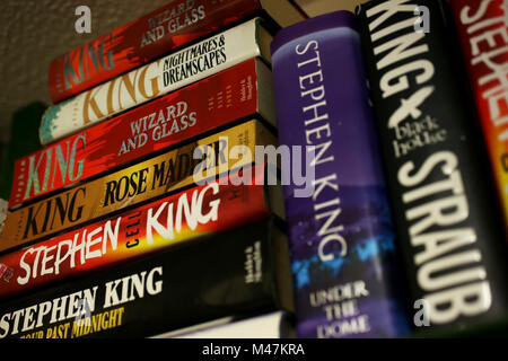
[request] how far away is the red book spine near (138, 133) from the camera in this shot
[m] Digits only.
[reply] 0.709
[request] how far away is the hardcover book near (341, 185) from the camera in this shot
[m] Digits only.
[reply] 0.578
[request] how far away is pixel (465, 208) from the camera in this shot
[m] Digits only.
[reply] 0.535
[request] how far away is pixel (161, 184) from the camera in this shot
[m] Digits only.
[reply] 0.670
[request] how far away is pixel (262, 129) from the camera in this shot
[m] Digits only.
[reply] 0.647
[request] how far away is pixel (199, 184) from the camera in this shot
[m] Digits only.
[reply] 0.648
